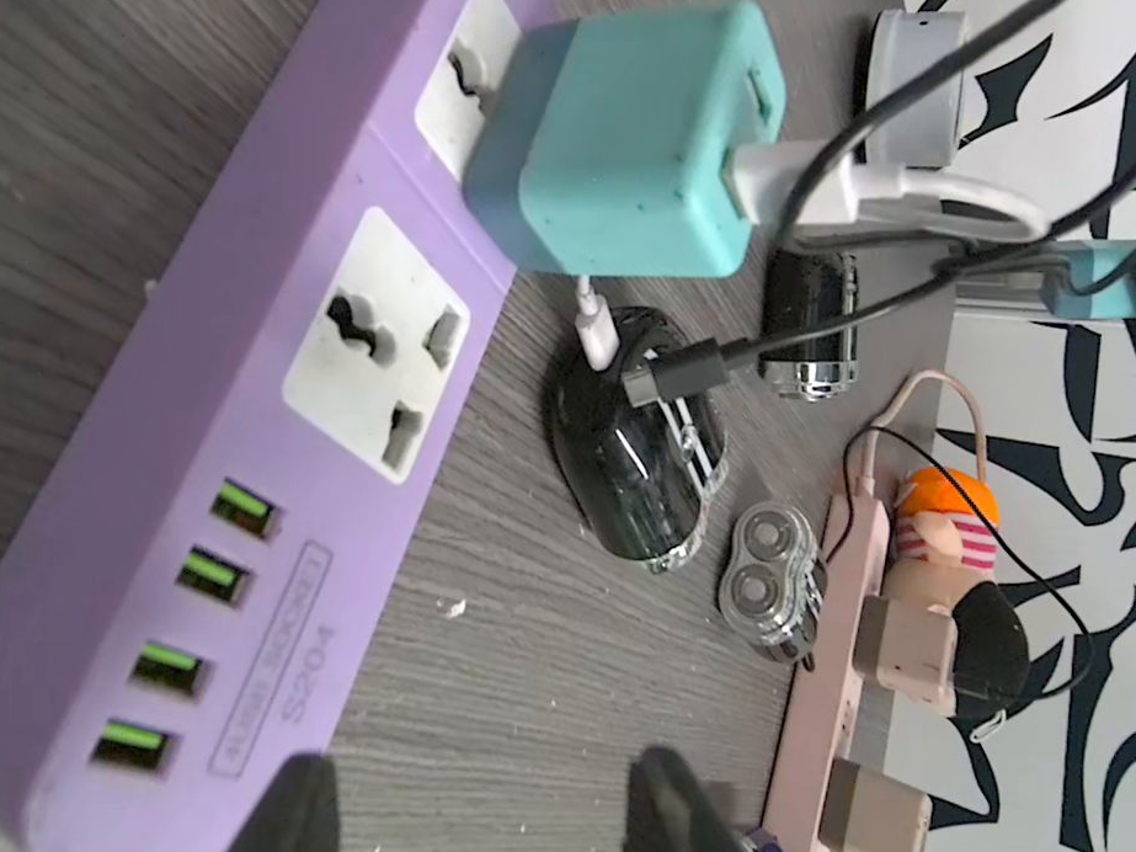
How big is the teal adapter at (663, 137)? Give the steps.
True size: about 5.1 cm
Edges: (478, 135), (774, 139)
Size in pixels = sqrt((774 - 478)^2 + (139 - 135)^2) = 296 px
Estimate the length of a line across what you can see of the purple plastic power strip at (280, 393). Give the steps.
True size: about 5.5 cm
Edges: (142, 315), (432, 479)
Size in pixels = sqrt((432 - 142)^2 + (479 - 315)^2) = 333 px
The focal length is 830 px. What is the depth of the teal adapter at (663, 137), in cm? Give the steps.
Depth = focal length * true size / size in pixels = 830 * 5.1 / 296 = 14.3 cm
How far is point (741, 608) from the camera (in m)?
0.345
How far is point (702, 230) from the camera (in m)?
0.128
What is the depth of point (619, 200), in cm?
13.0
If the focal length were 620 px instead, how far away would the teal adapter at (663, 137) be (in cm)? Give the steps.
Depth = focal length * true size / size in pixels = 620 * 5.1 / 296 = 10.7 cm
